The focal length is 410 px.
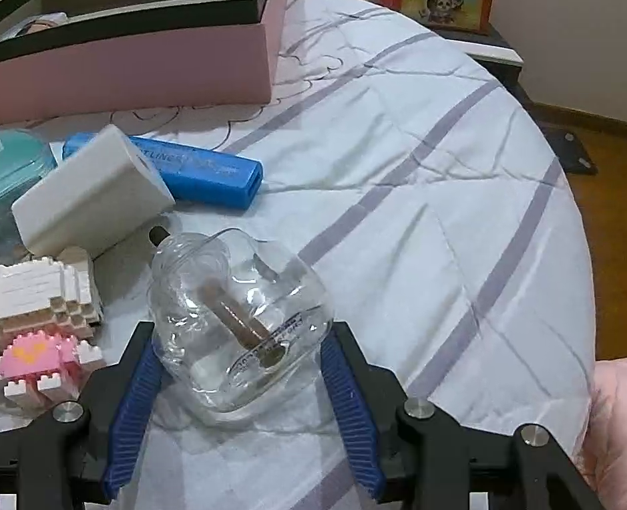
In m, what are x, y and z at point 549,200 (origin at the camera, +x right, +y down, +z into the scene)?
(0.110, -0.023, 0.166)

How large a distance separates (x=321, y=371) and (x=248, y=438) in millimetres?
28

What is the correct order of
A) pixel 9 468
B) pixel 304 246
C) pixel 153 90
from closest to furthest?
1. pixel 9 468
2. pixel 304 246
3. pixel 153 90

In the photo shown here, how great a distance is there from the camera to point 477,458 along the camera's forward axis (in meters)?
0.07

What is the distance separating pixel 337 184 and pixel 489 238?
0.07m

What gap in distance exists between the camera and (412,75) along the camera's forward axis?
227mm

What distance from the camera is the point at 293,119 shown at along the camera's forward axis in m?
0.20

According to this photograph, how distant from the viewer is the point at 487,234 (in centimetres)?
15.0

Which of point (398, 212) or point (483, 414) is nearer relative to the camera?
point (483, 414)

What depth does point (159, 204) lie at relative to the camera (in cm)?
13.2

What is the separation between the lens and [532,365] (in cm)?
11.7

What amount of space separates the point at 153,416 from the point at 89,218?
6.6cm

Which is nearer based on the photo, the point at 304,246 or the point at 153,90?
the point at 304,246

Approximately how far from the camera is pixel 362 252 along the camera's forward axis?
14.4 centimetres

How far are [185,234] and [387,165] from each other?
9.1 cm

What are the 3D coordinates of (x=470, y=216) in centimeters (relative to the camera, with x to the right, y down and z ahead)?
(6.3, -1.4, 15.6)

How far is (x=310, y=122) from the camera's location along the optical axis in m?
0.19

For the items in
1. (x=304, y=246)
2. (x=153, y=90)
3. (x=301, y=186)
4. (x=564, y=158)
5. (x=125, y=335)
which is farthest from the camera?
(x=564, y=158)

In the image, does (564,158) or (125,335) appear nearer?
(125,335)

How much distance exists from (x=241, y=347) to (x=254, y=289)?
0.02m

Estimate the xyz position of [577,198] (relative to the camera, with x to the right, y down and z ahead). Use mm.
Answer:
(922, -173, 1197)

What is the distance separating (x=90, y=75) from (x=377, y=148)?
160mm

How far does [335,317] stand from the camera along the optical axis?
127 millimetres
